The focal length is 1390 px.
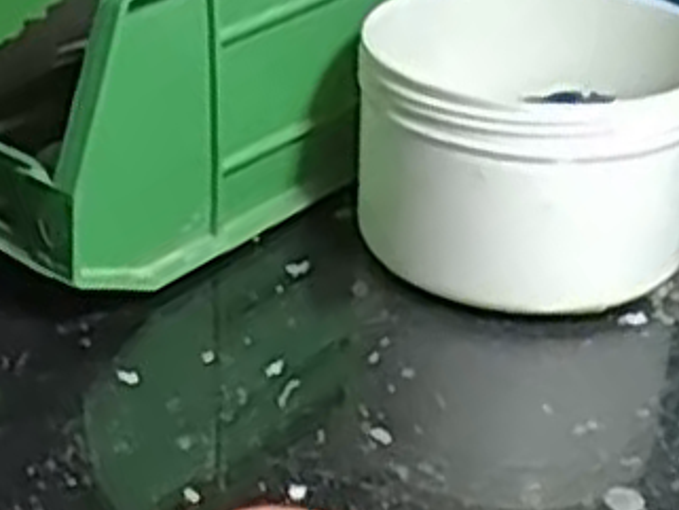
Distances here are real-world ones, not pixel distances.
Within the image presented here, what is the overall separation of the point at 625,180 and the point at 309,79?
9.6 cm

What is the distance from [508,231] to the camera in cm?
35.4

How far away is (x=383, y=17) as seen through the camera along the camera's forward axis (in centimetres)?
38.7

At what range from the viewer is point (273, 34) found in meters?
0.378

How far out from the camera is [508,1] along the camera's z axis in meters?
0.405

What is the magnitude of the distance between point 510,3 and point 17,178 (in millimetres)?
152

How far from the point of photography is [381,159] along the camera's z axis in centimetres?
37.2

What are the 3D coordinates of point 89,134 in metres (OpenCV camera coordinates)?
(-0.060, -0.029, 0.330)

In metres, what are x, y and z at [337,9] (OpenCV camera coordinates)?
(-0.001, -0.070, 0.396)

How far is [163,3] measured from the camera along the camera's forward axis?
33.7 cm

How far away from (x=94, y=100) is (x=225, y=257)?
0.077m

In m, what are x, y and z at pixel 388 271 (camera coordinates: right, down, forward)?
(0.013, 0.005, 0.380)

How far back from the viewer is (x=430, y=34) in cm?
39.7

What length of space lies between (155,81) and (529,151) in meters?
0.094

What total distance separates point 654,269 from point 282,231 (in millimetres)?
104

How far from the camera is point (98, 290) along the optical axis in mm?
358

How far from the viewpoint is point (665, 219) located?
0.365 m
